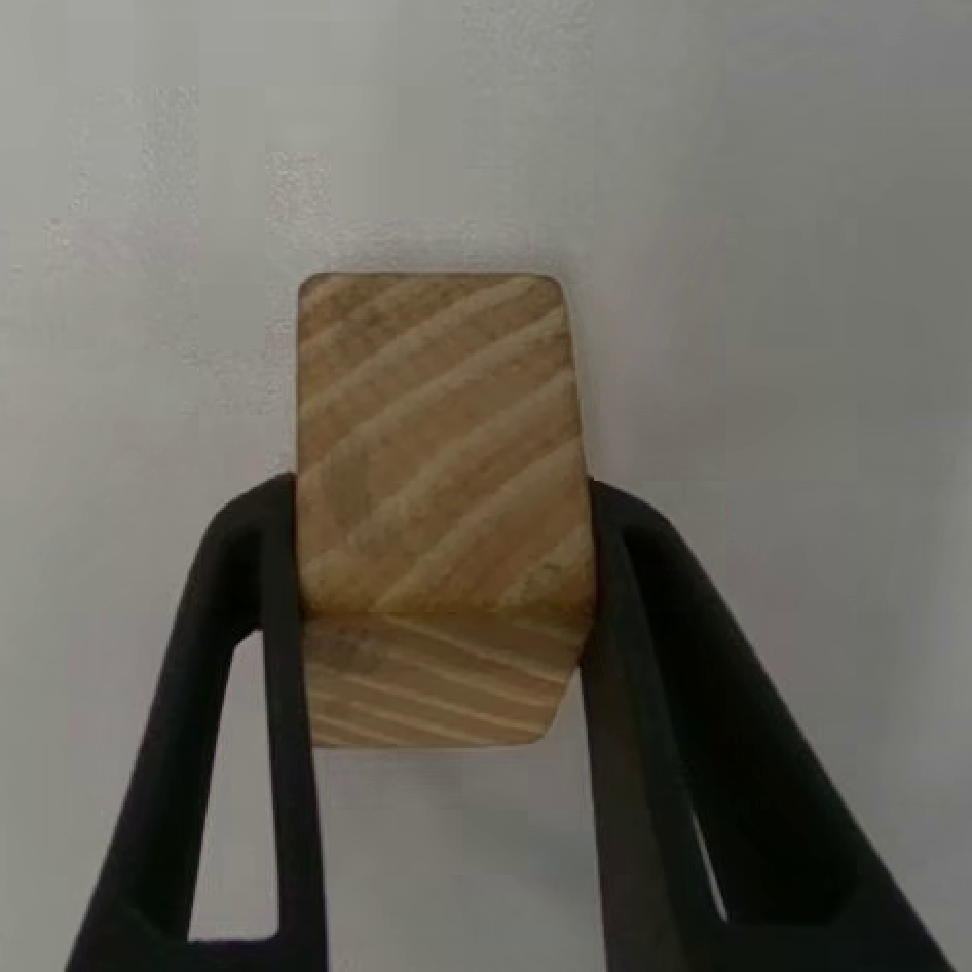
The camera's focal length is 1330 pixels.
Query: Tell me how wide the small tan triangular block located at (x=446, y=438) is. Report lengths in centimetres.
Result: 2.5 cm.
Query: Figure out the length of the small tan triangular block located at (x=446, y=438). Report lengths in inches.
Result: 1.8 in.
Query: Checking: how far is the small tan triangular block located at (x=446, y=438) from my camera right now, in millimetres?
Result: 116 mm.
